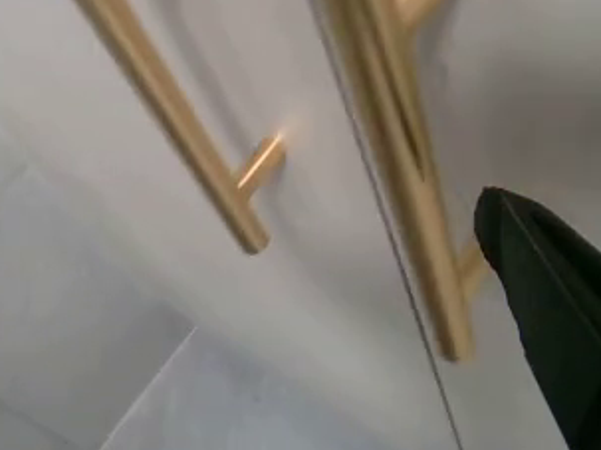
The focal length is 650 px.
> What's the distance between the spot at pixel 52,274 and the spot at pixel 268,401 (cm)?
33.9cm.
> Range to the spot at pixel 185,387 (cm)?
85.0cm.
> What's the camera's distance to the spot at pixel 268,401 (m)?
0.829m.
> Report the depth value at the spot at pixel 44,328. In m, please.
0.643m.
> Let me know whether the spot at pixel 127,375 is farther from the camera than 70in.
No.
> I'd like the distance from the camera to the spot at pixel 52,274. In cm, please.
62.5cm.
